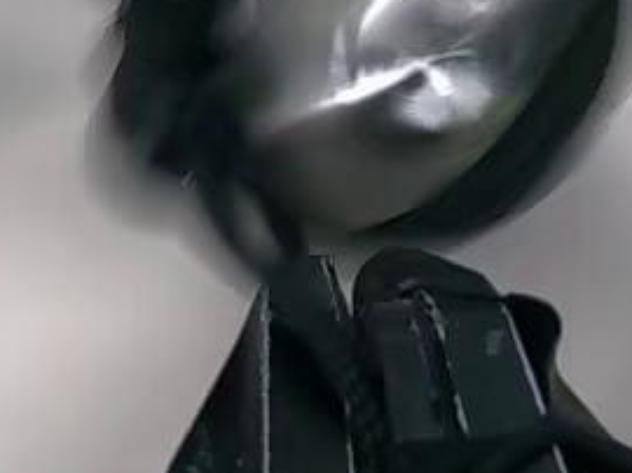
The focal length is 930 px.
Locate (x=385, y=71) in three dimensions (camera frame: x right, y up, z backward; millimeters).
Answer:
(11, 26, -146)

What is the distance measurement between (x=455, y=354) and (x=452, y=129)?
3.17 inches

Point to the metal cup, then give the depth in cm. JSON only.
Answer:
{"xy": [410, 71], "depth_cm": 14.5}

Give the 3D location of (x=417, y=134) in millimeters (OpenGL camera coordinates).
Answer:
(16, 16, -146)

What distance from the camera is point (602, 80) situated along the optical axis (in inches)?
5.77

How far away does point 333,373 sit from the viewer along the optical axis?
7.0 centimetres

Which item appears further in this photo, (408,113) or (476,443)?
(408,113)

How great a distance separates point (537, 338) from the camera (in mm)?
74

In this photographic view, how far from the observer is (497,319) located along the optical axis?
74 millimetres

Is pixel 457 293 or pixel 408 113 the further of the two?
pixel 408 113

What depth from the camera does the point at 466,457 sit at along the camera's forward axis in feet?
0.205

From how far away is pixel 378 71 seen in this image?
146mm

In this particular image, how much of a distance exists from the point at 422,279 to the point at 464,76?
0.240ft

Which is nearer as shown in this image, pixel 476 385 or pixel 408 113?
pixel 476 385

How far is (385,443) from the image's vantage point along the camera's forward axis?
6.4cm

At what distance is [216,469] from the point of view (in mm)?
64

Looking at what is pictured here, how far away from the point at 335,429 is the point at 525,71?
0.092 metres

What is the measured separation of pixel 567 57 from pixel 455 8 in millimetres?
19
